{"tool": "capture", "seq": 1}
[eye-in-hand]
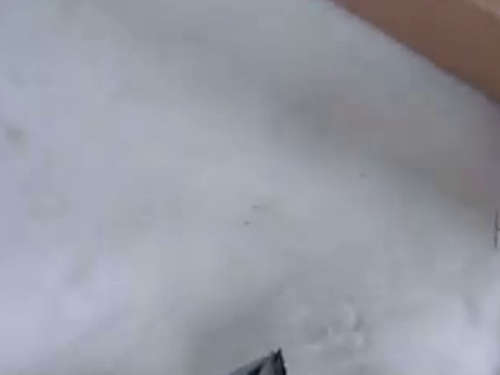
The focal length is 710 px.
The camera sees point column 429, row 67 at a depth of 170 millimetres.
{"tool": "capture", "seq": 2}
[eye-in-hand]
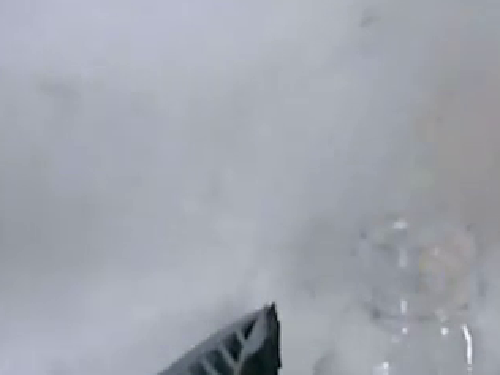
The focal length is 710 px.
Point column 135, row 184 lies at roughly 137 millimetres from the camera.
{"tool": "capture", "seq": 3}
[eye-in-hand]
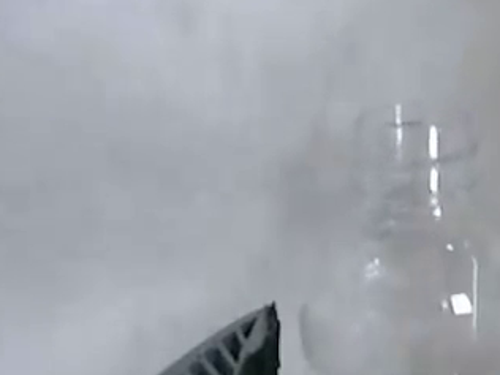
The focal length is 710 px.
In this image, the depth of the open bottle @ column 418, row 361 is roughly 136 millimetres.
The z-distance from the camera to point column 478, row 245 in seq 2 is 132 millimetres.
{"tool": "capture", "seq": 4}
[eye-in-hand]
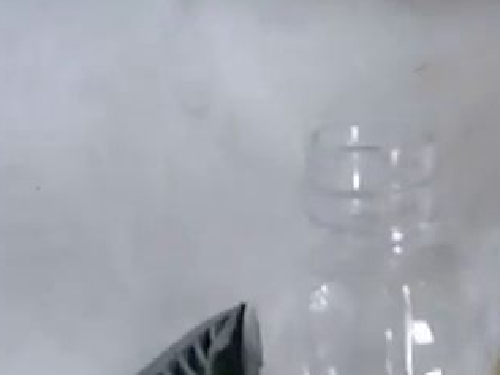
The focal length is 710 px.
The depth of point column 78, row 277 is 171 millimetres.
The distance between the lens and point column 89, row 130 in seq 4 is 167 millimetres.
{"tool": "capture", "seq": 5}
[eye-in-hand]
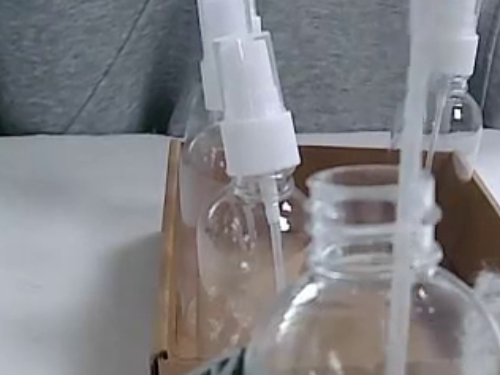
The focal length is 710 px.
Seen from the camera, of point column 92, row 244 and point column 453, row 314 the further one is point column 92, row 244.
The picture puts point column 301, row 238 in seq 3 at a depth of 143 millimetres.
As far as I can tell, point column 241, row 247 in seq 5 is 268 millimetres from the camera.
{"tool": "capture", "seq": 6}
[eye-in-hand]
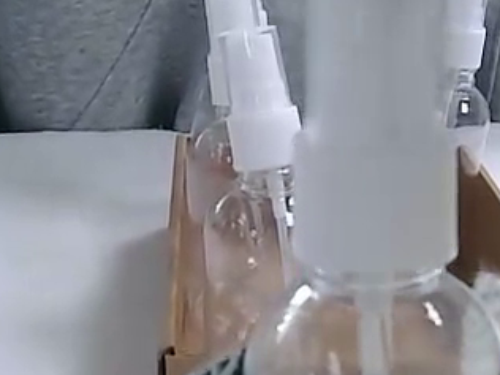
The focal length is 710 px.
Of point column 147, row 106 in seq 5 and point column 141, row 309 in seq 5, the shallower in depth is point column 141, row 309 in seq 5.
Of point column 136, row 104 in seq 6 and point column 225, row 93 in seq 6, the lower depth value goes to point column 225, row 93 in seq 6.
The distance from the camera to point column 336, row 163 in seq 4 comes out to 161 millimetres.
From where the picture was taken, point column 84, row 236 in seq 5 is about 431 millimetres away.
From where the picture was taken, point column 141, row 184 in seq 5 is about 487 millimetres away.
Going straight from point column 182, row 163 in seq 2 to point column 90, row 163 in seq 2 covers 17 millimetres.
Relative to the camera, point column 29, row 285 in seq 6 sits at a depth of 387 millimetres.
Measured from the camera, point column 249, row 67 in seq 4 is 162 millimetres away.
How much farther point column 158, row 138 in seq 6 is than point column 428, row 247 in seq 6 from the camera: 441 millimetres.
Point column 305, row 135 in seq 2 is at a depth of 129 millimetres.
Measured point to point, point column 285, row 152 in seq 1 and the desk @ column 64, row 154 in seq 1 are 48 millimetres apart.
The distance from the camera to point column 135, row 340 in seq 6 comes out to 351 millimetres.
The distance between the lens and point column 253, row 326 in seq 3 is 122 millimetres.
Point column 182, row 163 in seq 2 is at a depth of 135 millimetres.
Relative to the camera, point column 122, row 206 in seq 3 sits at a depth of 146 millimetres.
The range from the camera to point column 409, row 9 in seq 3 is 128 millimetres.
